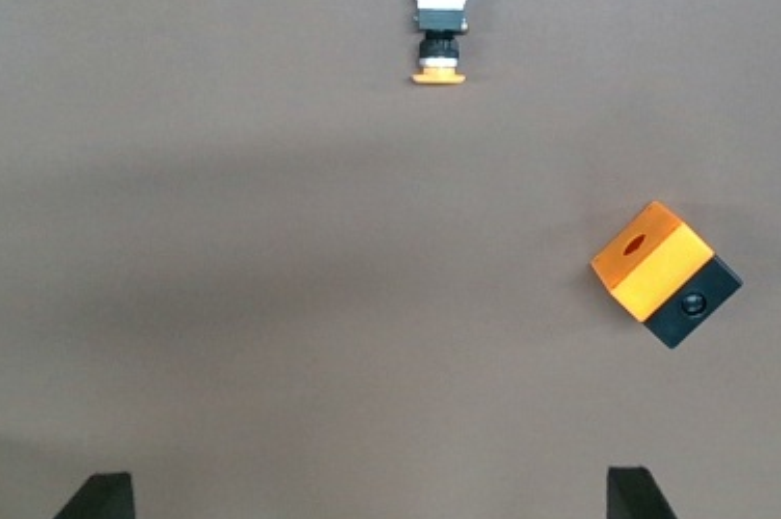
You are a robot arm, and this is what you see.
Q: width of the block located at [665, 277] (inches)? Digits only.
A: 3.5
